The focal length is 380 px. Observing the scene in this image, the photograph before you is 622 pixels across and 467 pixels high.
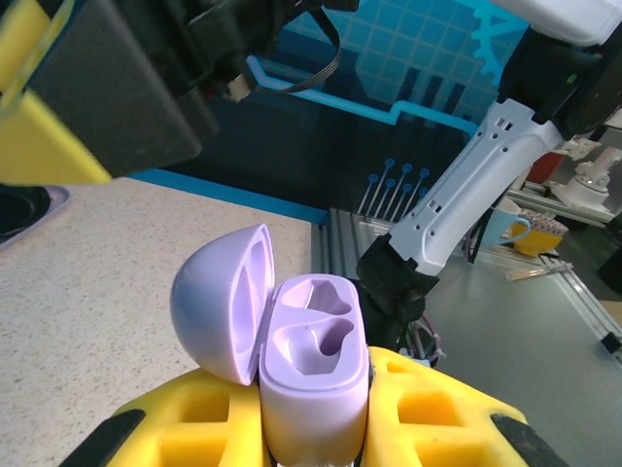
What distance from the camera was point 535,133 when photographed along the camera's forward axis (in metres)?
0.356

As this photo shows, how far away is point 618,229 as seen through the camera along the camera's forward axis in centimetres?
335.3

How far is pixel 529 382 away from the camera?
545mm

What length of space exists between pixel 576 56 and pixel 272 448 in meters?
0.402

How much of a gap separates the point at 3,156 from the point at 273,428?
0.124 metres

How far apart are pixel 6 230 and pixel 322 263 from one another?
44.2cm

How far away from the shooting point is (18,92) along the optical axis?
0.367 ft

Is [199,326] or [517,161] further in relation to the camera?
[517,161]

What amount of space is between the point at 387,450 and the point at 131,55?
126 mm

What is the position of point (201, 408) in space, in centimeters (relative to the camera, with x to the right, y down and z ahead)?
(-2.0, 3.2, 6.9)

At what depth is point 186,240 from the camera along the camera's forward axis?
0.576 meters

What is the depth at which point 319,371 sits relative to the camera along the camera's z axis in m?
0.069

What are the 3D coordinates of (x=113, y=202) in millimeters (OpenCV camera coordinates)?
(-314, -48, 597)

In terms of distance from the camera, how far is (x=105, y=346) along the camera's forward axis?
0.405 m

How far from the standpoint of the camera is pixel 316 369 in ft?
0.229

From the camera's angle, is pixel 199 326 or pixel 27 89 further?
pixel 27 89

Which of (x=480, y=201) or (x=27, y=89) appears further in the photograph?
(x=480, y=201)
